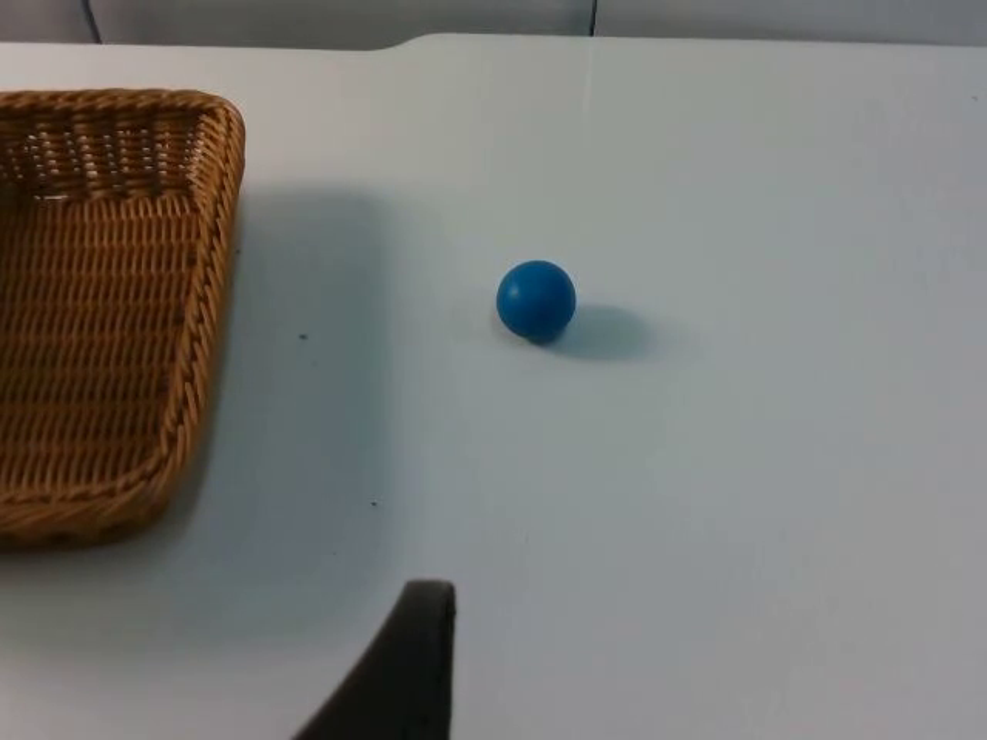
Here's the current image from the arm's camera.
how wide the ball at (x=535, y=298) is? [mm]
43
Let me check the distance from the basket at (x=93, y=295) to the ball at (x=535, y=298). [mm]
250
